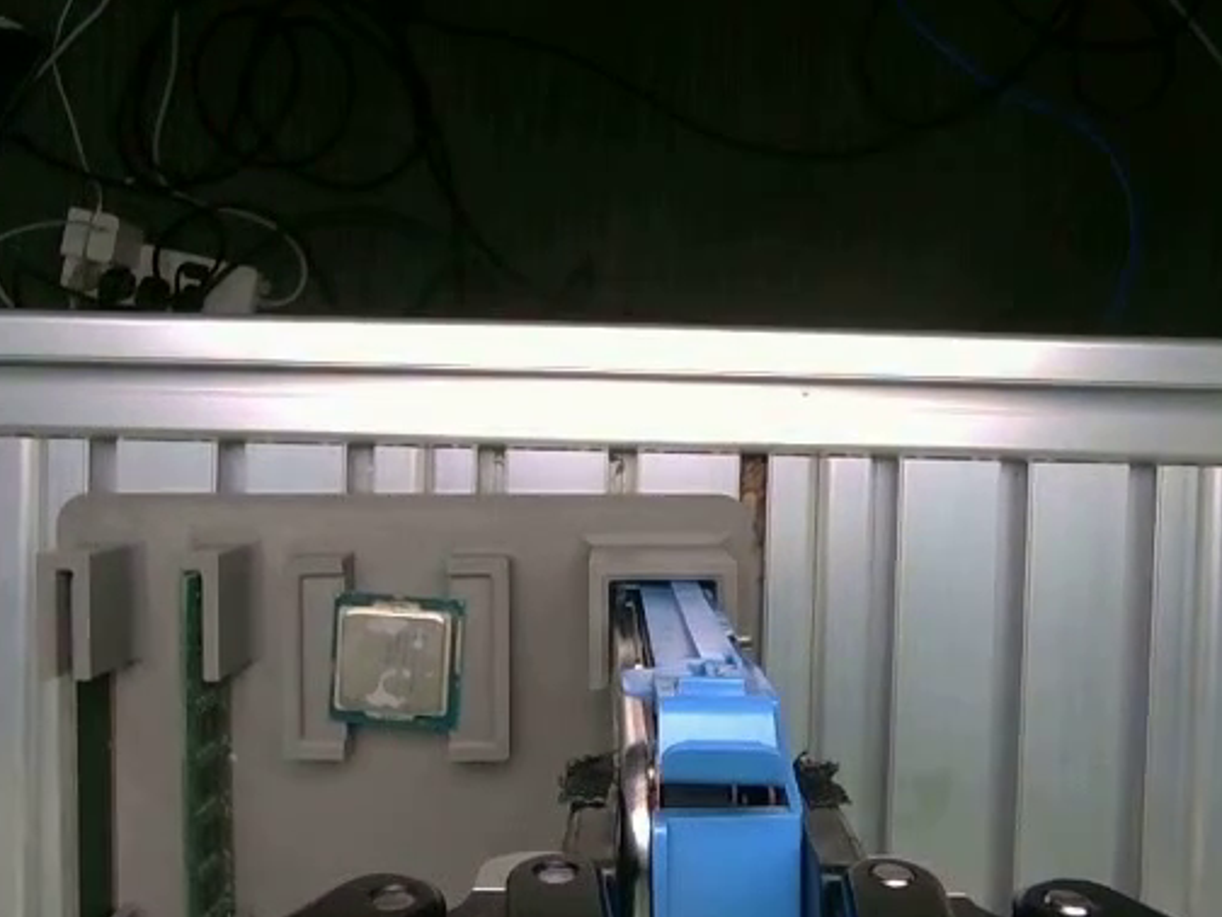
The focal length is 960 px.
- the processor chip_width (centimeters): 3
